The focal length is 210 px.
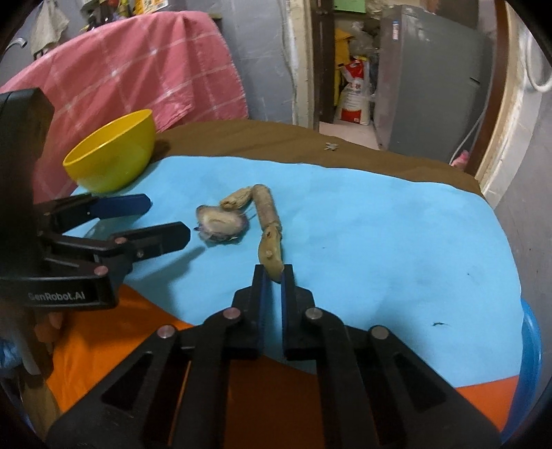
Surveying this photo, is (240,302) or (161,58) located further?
(161,58)

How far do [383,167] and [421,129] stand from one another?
923mm

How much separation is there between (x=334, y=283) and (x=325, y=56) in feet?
4.593

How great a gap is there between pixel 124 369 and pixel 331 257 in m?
0.117

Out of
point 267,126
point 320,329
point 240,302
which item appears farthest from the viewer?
point 267,126

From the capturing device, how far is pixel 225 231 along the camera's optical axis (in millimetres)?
137

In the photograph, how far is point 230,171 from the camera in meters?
0.187

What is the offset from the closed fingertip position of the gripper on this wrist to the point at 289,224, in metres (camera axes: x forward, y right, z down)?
(0.014, 0.011, -0.033)

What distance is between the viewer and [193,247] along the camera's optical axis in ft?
0.461

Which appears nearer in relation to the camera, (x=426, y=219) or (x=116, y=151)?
(x=426, y=219)

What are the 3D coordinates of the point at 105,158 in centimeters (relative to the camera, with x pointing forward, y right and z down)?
(16.2, -17.2, -6.4)

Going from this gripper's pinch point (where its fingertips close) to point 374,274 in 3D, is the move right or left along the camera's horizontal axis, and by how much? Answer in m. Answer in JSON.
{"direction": "right", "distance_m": 0.056}

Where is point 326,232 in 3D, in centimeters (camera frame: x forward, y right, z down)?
(13.4, 3.5, 0.8)

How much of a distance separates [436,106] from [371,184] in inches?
37.23

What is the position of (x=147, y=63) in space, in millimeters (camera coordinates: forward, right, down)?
(269, -238, -300)

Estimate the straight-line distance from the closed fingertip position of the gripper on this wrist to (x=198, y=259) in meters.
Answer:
0.051

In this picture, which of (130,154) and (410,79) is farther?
(410,79)

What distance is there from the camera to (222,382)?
0.046 meters

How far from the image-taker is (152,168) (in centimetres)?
22.0

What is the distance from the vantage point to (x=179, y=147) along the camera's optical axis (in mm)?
238

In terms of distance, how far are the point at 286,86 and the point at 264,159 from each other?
49.5cm

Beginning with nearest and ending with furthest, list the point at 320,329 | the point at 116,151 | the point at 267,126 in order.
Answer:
the point at 320,329 < the point at 116,151 < the point at 267,126

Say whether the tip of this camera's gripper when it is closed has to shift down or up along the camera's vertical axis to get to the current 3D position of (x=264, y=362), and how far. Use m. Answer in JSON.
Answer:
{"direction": "down", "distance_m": 0.030}

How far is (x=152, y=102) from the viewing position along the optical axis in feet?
1.070

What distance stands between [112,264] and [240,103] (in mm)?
583

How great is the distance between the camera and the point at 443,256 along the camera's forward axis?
9.3 centimetres

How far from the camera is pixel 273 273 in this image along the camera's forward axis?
114 millimetres
